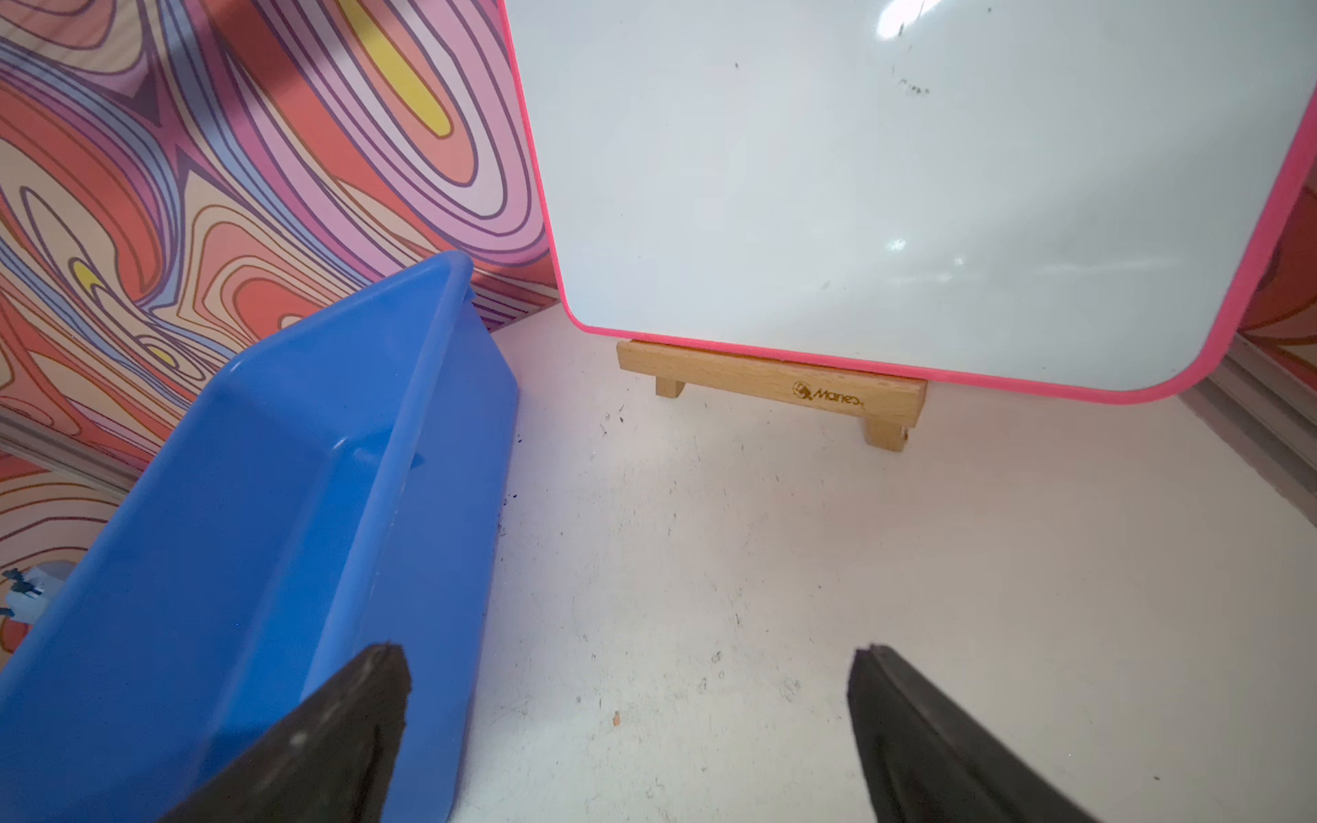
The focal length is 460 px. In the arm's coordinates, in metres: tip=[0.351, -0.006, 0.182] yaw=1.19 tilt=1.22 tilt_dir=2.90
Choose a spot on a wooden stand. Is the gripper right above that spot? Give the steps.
Wooden stand: at (880, 398)
Going straight down, the gripper lands at: (775, 773)
Error right in the picture: about 0.089 m
Error up in the picture: about 0.137 m
Picture right, in the arm's axes = (cos(yaw), sin(yaw)) = (cos(1.19), sin(1.19)) = (0.372, 0.928)
Picture up, in the arm's axes = (-sin(yaw), cos(yaw)) = (-0.928, 0.372)
Move = error right * picture right + error up * picture up = 0.089 * (0.372, 0.928) + 0.137 * (-0.928, 0.372) = (-0.094, 0.134) m
Target = tip + move = (0.351, -0.006) + (-0.094, 0.134) = (0.257, 0.128) m
Length of the move = sqrt((-0.094)^2 + 0.134^2) = 0.164 m
Lined up (within 0.02 m)? 0.164 >= 0.02, so no
